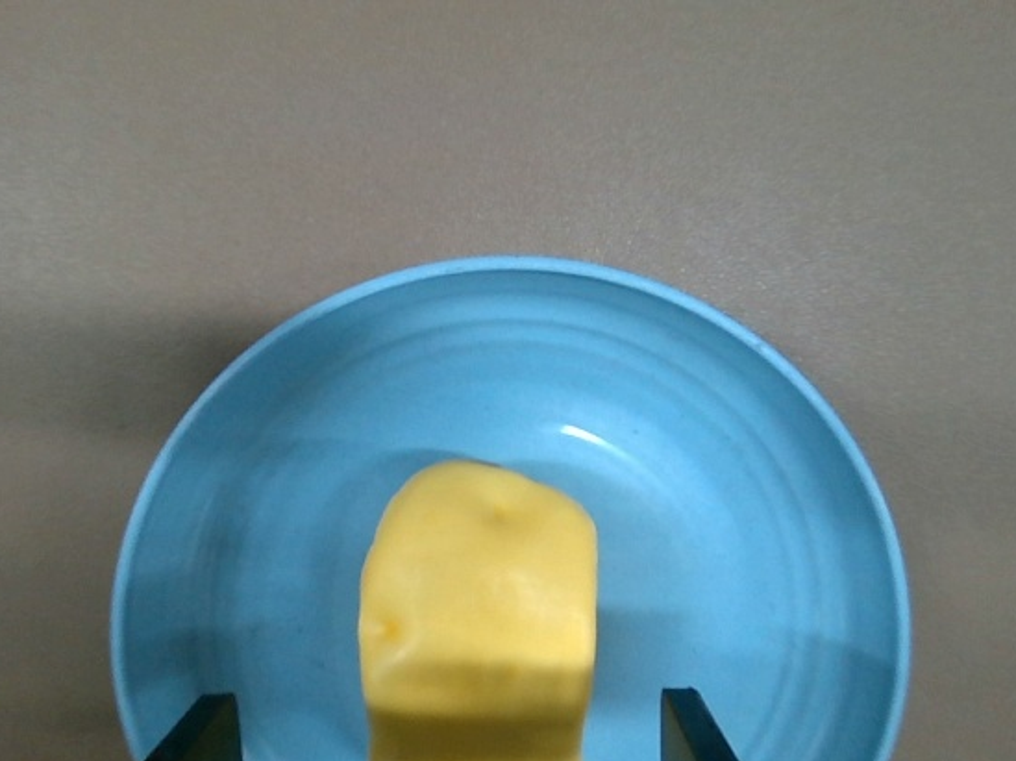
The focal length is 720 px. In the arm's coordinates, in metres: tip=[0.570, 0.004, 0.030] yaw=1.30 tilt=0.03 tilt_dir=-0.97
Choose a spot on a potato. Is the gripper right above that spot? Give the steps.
Potato: pixel (480, 632)
Going straight down, the gripper lands at: (451, 708)
Offset right in the image ≈ 0.008 m
Offset up in the image ≈ 0.025 m
Image right, in the arm's axes = (cos(yaw), sin(yaw)) = (cos(1.30), sin(1.30)) = (0.267, 0.964)
Image up, in the arm's axes = (-sin(yaw), cos(yaw)) = (-0.964, 0.267)
Move = offset right × image right + offset up × image up = 0.008 × (0.267, 0.964) + 0.025 × (-0.964, 0.267) = (-0.022, 0.014) m
New position = tip + move = (0.570, 0.004) + (-0.022, 0.014) = (0.548, 0.018) m
Length of the move = √((-0.022)² + 0.014²) = 0.026 m
Lined up (within 0.02 m)? 0.026 ≥ 0.02, so no
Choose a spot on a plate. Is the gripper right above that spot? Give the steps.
Plate: pixel (735, 482)
Going straight down, the gripper lands at: (451, 708)
Offset right in the image ≈ 0.071 m
Offset up in the image ≈ 0.047 m
Image right, in the arm's axes = (cos(yaw), sin(yaw)) = (cos(1.30), sin(1.30)) = (0.267, 0.964)
Image up, in the arm's axes = (-sin(yaw), cos(yaw)) = (-0.964, 0.267)
Move = offset right × image right + offset up × image up = 0.071 × (0.267, 0.964) + 0.047 × (-0.964, 0.267) = (-0.026, 0.081) m
New position = tip + move = (0.570, 0.004) + (-0.026, 0.081) = (0.544, 0.085) m
Length of the move = √((-0.026)² + 0.081²) = 0.085 m
Lined up (within 0.02 m)? 0.085 ≥ 0.02, so no
